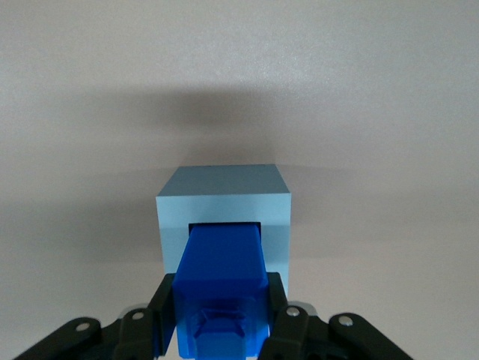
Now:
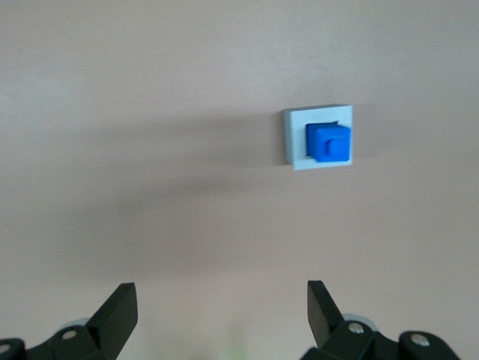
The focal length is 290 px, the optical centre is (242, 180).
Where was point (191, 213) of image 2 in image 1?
[14, 329]
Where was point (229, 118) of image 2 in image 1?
[66, 175]
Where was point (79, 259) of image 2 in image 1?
out of view
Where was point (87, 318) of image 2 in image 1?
on the gripper
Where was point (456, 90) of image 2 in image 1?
out of view
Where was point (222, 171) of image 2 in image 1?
[63, 265]
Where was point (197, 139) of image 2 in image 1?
[10, 208]
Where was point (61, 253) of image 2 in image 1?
out of view
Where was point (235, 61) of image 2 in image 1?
[67, 68]
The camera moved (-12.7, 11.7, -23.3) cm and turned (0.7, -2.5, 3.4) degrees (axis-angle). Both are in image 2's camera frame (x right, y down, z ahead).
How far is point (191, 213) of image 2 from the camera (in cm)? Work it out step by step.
Match in image 1: (14, 329)
Lens distortion: small
Without the rotation = (14, 329) rotated by (-0.7, 2.5, -3.4) degrees = (41, 341)
Shift in x = 41 - 191 = -150 px
Pixels from centre = 41 - 242 = -201 px
Depth = (focal length * move right - pixels from centre * move ahead) / shift = (290 * (-12.7) - (-201) * (-23.3)) / (-150) = (-3683 - 4683.3) / (-150) = -8366.3 / (-150) = 55.8 cm
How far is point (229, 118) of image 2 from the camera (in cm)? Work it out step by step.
Match in image 1: (66, 175)
Lens distortion: small
Without the rotation = (66, 175) rotated by (-0.7, 2.5, -3.4) degrees = (83, 188)
Shift in x = 83 - 229 = -146 px
Pixels from centre = 83 - 242 = -159 px
Depth = (focal length * move right - pixels from centre * move ahead) / shift = (290 * (-12.7) - (-159) * (-23.3)) / (-146) = (-3683 - 3704.7) / (-146) = -7387.7 / (-146) = 50.6 cm
